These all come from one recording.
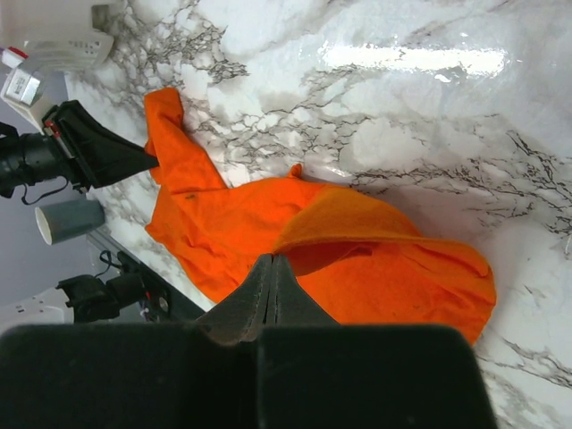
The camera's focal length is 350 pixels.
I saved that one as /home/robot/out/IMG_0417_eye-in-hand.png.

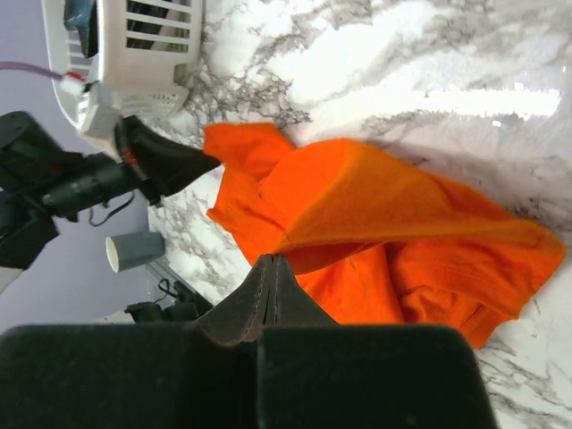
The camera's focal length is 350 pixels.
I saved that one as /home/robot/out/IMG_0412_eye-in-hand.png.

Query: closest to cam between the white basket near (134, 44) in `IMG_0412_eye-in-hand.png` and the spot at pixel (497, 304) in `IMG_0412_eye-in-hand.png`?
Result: The spot at pixel (497, 304) in `IMG_0412_eye-in-hand.png`
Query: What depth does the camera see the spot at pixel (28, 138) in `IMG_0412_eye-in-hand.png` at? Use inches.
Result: 13.7 inches
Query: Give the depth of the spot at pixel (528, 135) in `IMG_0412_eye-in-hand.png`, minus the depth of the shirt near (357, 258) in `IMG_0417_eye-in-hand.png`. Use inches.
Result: -2.4 inches
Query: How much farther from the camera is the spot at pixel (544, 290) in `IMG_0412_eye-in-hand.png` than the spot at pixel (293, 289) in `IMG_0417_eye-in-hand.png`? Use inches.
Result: 6.4 inches
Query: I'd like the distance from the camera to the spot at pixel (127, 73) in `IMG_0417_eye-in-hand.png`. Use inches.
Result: 21.3 inches
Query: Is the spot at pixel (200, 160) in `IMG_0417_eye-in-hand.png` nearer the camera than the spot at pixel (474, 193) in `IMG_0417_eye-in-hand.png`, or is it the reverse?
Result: The spot at pixel (474, 193) in `IMG_0417_eye-in-hand.png`
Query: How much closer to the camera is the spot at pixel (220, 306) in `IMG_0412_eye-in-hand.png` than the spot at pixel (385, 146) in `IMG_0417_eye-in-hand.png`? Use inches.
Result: 8.0 inches
